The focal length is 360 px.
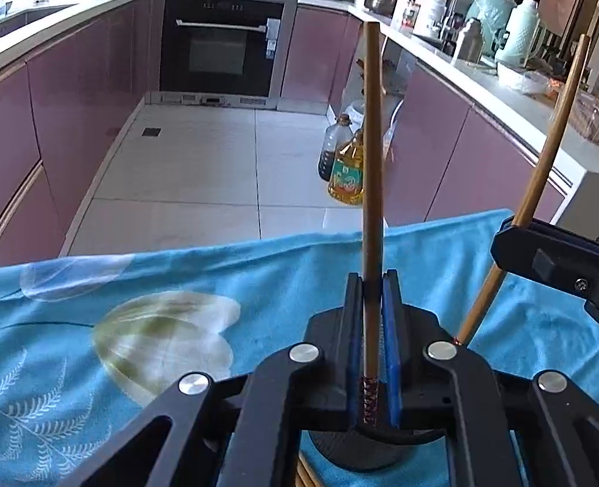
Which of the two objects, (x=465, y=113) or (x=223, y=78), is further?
(x=223, y=78)

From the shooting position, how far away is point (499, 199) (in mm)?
738

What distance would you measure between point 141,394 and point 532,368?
388 mm

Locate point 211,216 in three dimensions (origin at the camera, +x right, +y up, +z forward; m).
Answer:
(-0.379, 0.107, 1.509)

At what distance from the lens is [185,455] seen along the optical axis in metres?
0.058

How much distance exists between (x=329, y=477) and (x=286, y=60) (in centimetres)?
225.9

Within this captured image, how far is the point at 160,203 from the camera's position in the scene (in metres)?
1.514

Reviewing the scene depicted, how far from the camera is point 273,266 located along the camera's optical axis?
1.254ft

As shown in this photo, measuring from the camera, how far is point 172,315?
0.328 metres

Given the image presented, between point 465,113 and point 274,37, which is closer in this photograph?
point 465,113

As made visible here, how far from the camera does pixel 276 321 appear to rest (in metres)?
0.342

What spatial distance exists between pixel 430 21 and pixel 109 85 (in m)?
1.568

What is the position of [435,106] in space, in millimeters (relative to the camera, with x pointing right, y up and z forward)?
(422, 430, 1016)

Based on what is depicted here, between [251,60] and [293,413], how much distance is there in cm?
231.7

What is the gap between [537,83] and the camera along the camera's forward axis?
31.49 inches

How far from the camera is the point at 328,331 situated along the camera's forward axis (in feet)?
0.314
